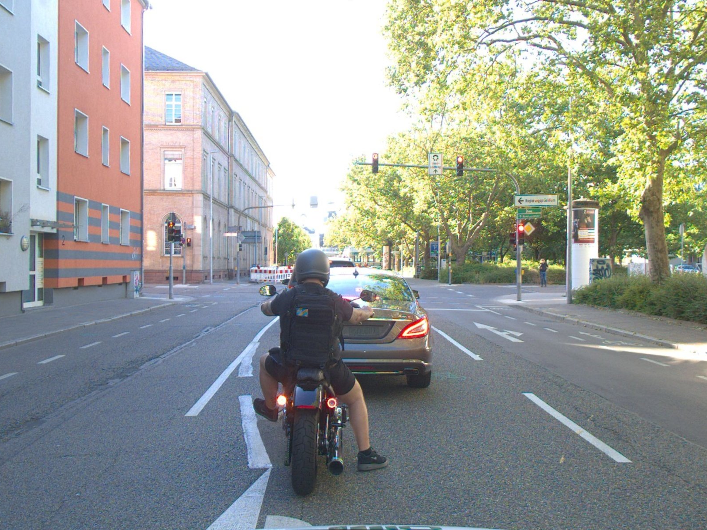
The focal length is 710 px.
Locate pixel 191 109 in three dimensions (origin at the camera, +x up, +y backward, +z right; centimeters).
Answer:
(999, -4803, -1095)

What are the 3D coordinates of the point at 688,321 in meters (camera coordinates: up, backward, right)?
(-1.36, -18.17, 8.49)

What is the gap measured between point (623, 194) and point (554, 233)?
42042 mm

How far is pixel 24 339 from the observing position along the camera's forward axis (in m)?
14.3

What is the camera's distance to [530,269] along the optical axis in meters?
52.9

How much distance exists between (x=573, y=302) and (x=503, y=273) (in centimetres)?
2665

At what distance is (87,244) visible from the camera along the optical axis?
24.2 metres

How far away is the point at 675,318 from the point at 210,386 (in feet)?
46.5

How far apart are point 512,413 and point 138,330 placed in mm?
11275

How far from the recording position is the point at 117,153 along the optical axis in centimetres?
2752

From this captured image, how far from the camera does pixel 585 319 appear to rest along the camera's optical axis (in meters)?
20.2

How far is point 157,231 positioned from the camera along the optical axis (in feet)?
157

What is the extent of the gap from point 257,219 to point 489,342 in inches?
2589

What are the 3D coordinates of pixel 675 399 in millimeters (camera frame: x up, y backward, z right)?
(-1504, -8398, 3768)

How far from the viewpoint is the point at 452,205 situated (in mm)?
58188

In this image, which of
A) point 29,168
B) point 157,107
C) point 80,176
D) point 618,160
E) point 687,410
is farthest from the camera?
point 157,107

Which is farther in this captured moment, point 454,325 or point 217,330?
point 454,325

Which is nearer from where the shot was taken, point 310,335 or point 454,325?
point 310,335

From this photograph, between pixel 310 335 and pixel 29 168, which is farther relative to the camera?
pixel 29 168

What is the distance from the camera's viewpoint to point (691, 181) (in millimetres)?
26542

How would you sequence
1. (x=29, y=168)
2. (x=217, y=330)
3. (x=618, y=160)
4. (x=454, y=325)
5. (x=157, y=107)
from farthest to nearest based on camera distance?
(x=157, y=107)
(x=618, y=160)
(x=29, y=168)
(x=454, y=325)
(x=217, y=330)

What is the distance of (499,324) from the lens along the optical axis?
18.6m

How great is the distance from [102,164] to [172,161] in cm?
2332
